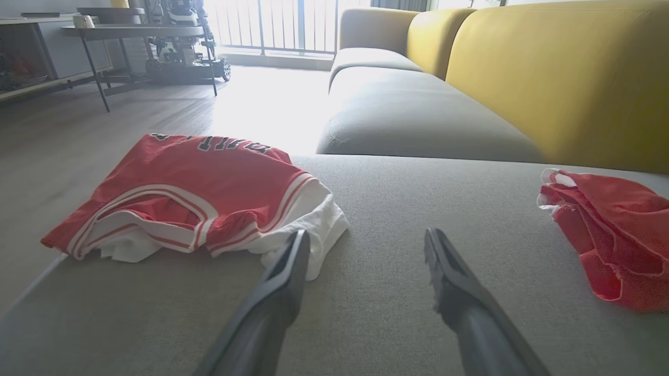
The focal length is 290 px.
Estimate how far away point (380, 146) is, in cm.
67.6
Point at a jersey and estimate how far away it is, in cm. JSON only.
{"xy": [213, 192], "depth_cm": 32.0}
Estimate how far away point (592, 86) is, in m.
0.631
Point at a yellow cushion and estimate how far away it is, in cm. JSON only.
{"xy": [605, 74], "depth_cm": 60.5}
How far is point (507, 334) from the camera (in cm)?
6.5
